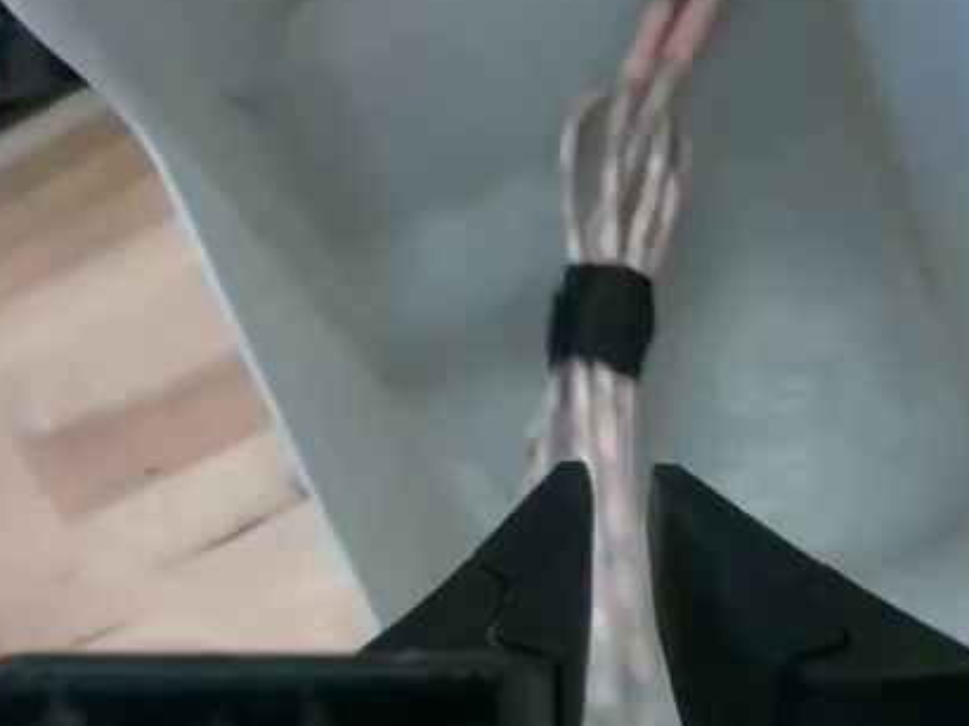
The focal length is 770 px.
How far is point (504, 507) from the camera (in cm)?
19.1
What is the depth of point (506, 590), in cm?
6.8
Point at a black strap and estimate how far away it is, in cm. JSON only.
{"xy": [601, 332], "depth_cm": 17.0}
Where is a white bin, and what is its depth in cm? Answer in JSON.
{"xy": [963, 381], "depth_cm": 18.3}
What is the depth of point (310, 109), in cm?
18.0
